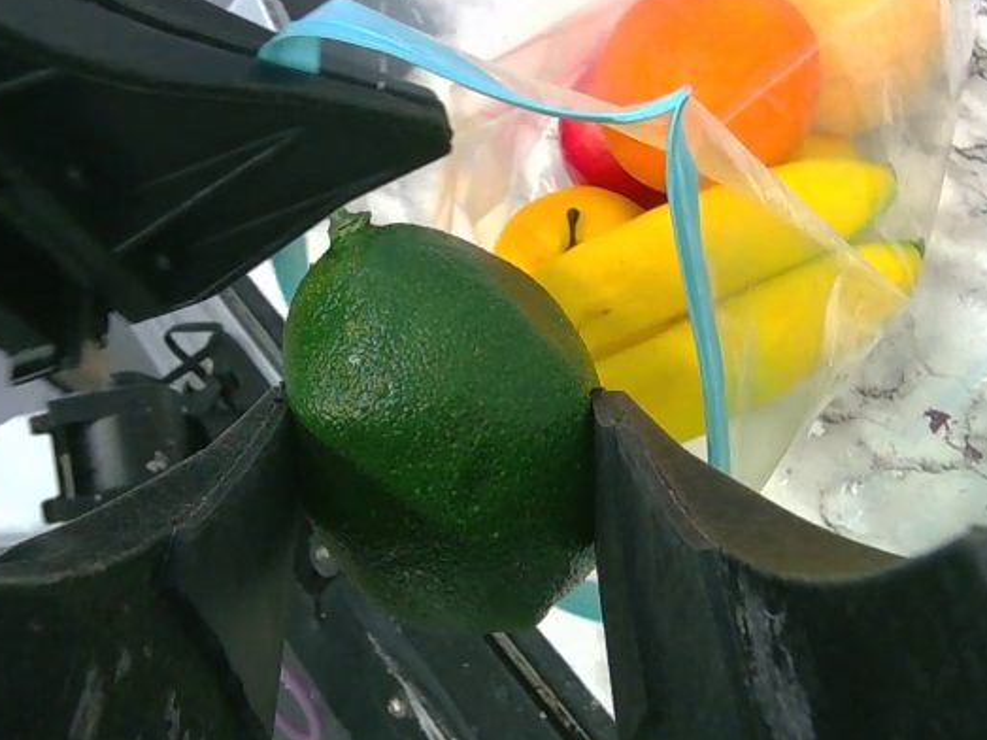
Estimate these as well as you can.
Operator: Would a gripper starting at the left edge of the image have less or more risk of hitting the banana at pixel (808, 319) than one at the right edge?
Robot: Less.
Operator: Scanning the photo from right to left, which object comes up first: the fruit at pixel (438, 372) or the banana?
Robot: The banana.
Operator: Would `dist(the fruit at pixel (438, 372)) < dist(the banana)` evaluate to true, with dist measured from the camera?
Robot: Yes.
